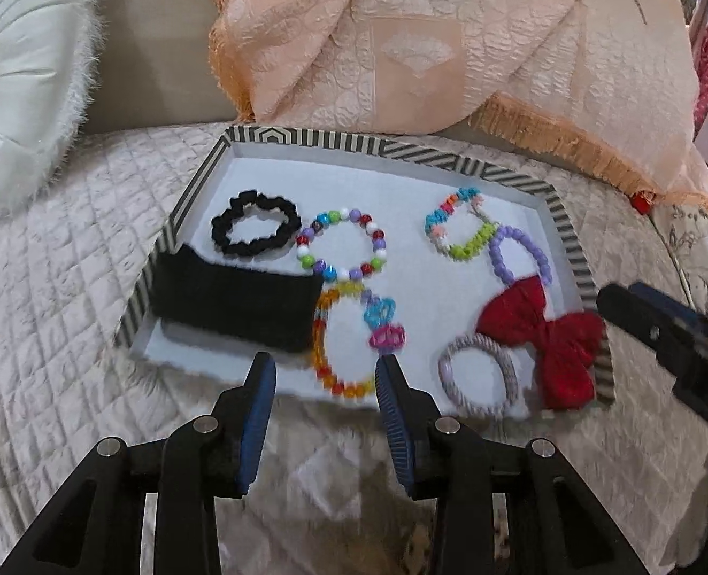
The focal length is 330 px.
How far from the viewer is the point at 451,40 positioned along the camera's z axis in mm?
257

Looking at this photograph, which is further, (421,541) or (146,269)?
(146,269)

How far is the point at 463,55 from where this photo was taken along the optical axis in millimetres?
265

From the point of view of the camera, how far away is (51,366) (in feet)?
0.54

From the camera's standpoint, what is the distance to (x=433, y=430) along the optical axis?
0.254 ft

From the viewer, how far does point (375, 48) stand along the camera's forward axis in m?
0.28

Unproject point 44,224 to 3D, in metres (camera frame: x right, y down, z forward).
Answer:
(-0.328, -0.069, 0.232)

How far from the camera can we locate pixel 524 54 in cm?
24.9

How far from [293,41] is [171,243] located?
237mm

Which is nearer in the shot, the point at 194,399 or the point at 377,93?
the point at 194,399

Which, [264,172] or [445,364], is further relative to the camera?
[264,172]

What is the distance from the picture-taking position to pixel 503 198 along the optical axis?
30.6cm

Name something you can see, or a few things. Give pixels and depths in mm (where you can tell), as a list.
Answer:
- quilted bed cover [33, 337]
- striped tray [381, 148]: 282 mm
- turquoise-and-green bracelet [456, 227]
- purple bracelet [520, 256]
- black scrunchie [255, 223]: 251 mm
- multicolour bead bracelet [343, 245]

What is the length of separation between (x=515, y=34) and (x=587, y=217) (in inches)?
9.01

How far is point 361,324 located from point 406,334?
3.1 cm

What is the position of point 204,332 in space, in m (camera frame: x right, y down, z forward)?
(-0.097, 0.029, 0.197)

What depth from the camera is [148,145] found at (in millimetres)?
321

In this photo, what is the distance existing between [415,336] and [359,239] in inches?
3.46
